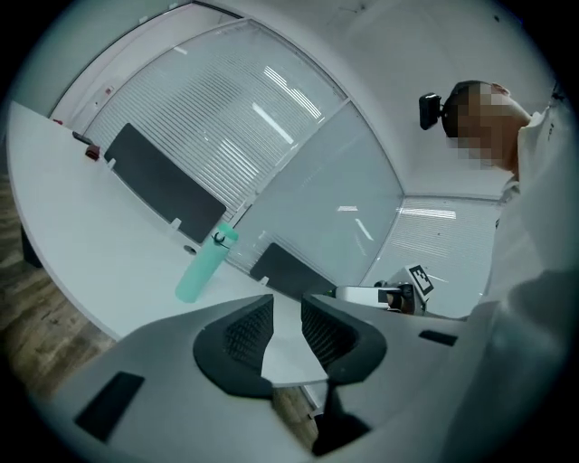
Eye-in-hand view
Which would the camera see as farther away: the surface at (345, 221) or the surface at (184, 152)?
the surface at (345, 221)
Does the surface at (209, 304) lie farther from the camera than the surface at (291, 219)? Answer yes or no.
no
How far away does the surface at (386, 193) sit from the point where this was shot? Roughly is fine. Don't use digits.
one hundred twenty-three centimetres
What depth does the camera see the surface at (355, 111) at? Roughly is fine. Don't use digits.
ninety-four centimetres
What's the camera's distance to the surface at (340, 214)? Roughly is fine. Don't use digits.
one hundred centimetres
